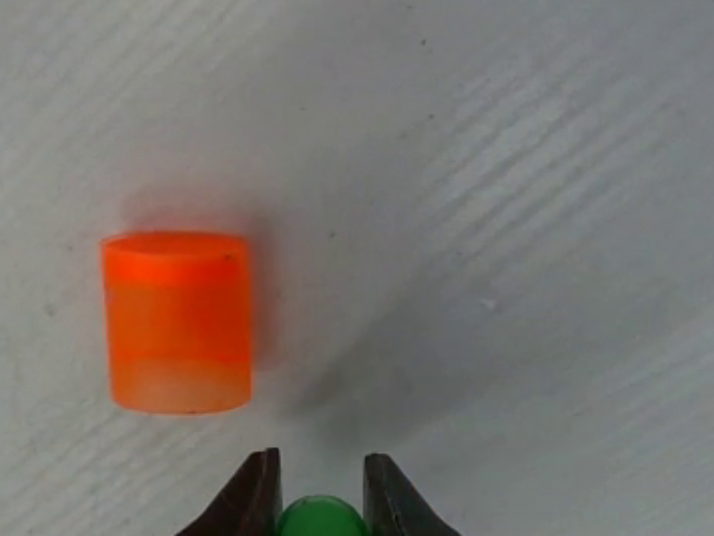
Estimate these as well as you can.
Q1. What depth would a depth sensor at the camera report for the spot at column 442, row 163?
A1. The spot at column 442, row 163 sits about 0.144m away.

Q2. Let me know the depth of the spot at column 582, row 29.
A2. Approximately 0.137m.

Q3. Say the depth of the spot at column 404, row 396.
A3. I'd estimate 0.158m.

Q4. the depth at the spot at column 311, row 83?
A4. Roughly 0.139m.

Q5. how far the spot at column 582, row 29 from the spot at column 125, row 125
A5. About 0.080m apart.

